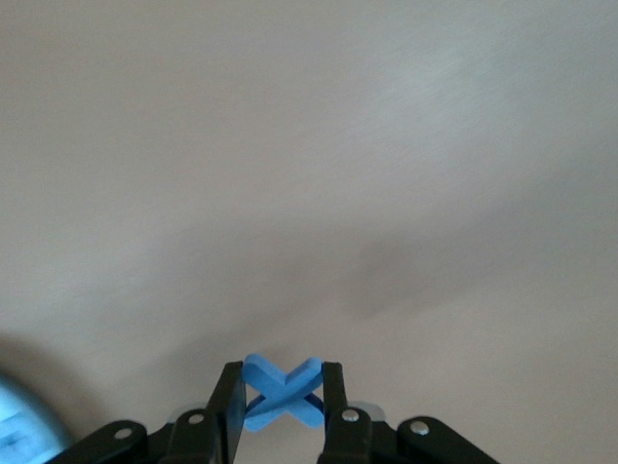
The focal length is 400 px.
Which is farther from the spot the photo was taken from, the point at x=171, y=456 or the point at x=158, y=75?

the point at x=158, y=75

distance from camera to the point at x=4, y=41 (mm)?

224 millimetres

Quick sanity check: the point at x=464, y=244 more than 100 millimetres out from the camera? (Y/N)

Y

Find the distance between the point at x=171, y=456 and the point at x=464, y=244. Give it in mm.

184 millimetres

